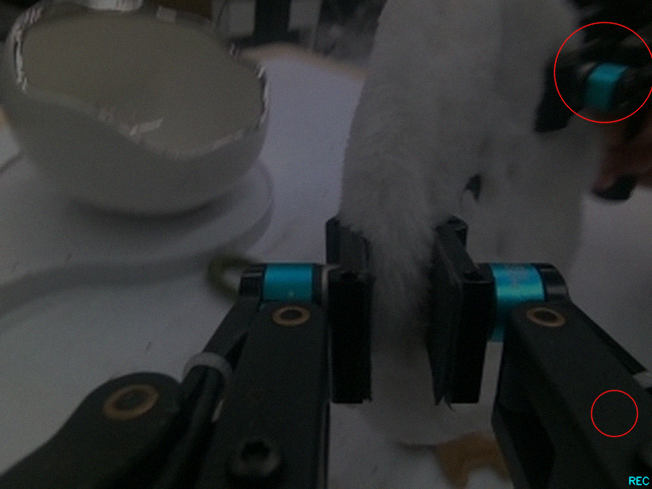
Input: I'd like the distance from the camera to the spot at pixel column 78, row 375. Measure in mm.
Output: The spot at pixel column 78, row 375 sits about 194 millimetres away.
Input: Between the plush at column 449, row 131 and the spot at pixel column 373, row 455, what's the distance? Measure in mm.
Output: About 137 millimetres apart.
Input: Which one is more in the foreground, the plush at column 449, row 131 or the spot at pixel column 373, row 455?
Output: Should be the plush at column 449, row 131.
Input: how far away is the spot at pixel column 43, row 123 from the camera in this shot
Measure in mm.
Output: Roughly 207 millimetres.
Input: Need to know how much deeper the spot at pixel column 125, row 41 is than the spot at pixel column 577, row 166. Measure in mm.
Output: 88 millimetres farther.
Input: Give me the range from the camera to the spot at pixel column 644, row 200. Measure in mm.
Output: It's about 436 millimetres away.
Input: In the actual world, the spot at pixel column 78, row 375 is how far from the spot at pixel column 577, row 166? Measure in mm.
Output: It's about 230 millimetres.
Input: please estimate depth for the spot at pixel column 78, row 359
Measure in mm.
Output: Roughly 201 millimetres.
